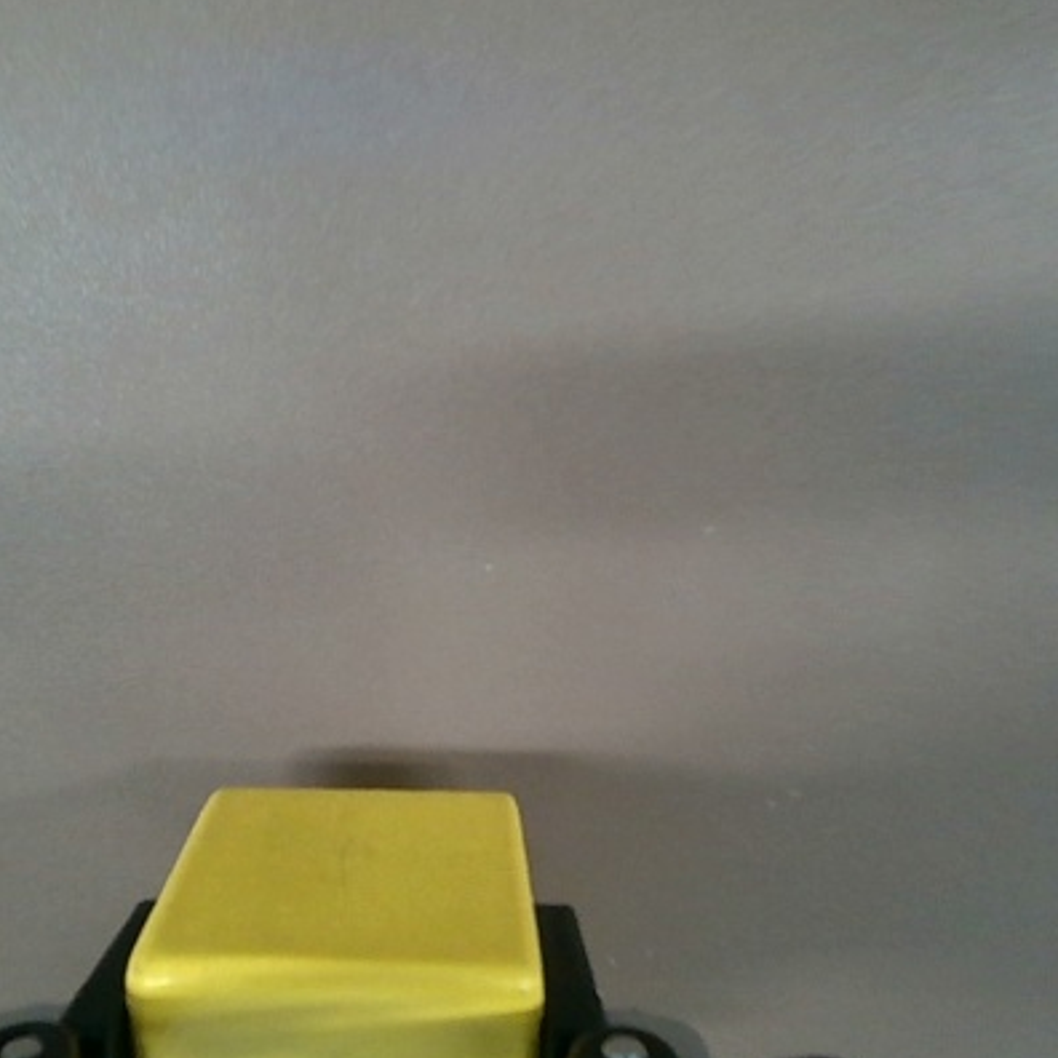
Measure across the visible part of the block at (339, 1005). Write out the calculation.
Physical size ≈ 4.8 cm
Edges: (129, 1005), (543, 1005)
Apparent size = 543 − 129 = 414 px
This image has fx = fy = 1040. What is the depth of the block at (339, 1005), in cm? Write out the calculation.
Distance from the camera = focal length × physical size ÷ apparent size = 1040 × 4.8 ÷ 414 = 12.1 cm
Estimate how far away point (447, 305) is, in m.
0.166
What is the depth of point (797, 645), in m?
0.175
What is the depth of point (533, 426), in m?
0.169
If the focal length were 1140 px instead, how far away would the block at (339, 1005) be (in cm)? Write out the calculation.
Distance from the camera = focal length × physical size ÷ apparent size = 1140 × 4.8 ÷ 414 = 13.2 cm
